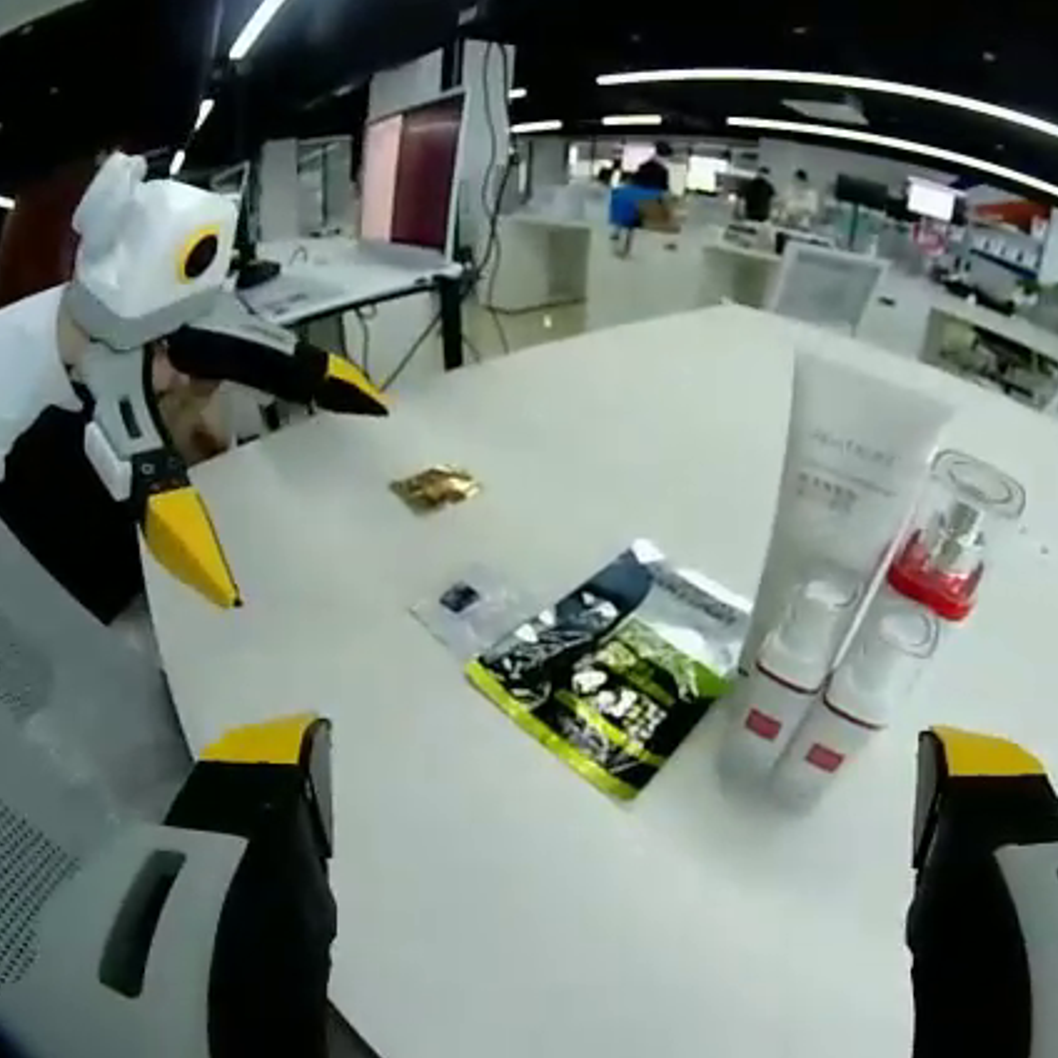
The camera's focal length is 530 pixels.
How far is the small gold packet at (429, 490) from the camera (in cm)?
44.8
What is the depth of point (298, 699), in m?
0.240
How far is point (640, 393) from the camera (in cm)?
62.7
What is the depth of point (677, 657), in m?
0.288
